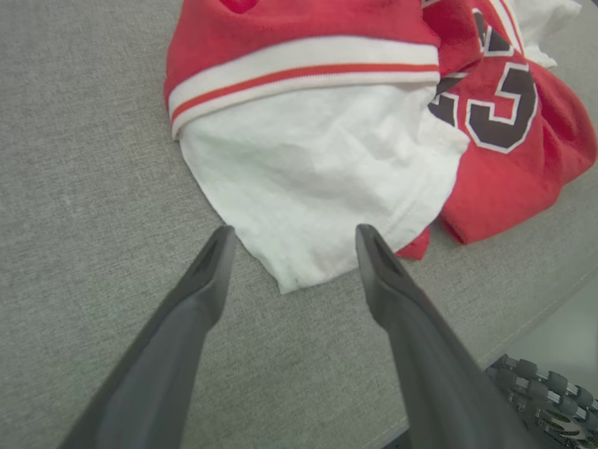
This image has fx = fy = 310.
How far off is the spot at pixel 472,208 from whoever took this picture?

18.1cm

Along the optical axis, what's the offset from the spot at pixel 52,310 to the spot at pixel 443,174?

3.3cm

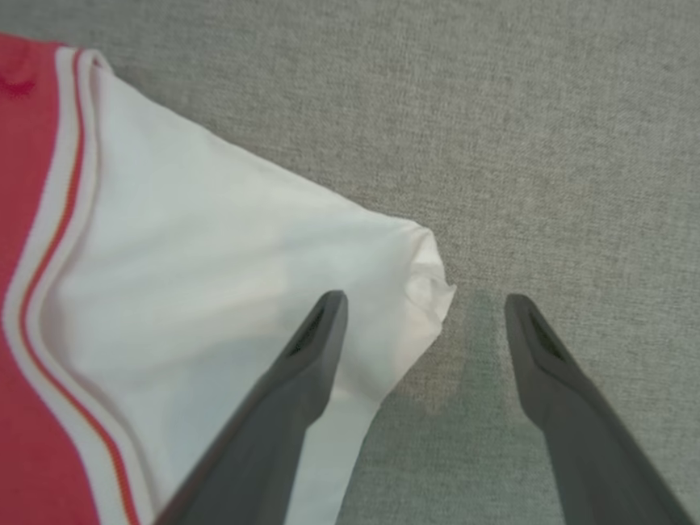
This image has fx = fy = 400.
How far off is the spot at pixel 687,495 from whoever took this picture?

12.7cm

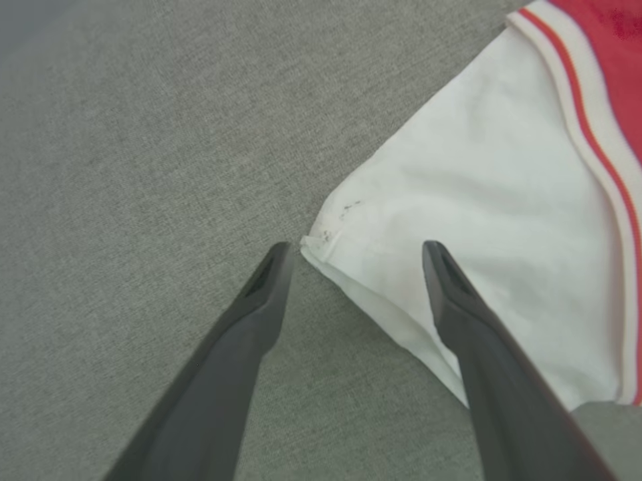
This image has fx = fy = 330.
How far off is the spot at pixel 236,371 from whoever took this picture?

6.9cm

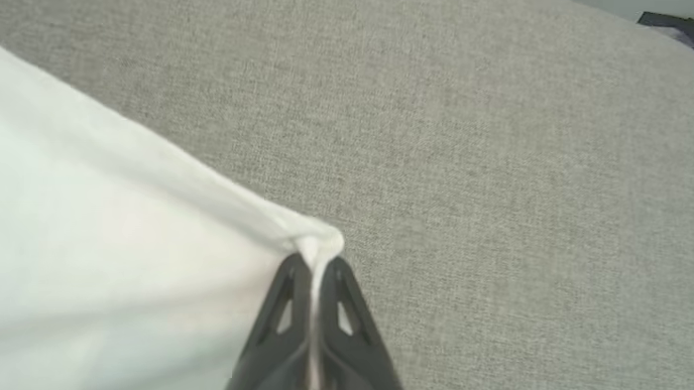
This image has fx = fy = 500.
How far off is the spot at pixel 565,76 from whoever took this picture?

27.2cm

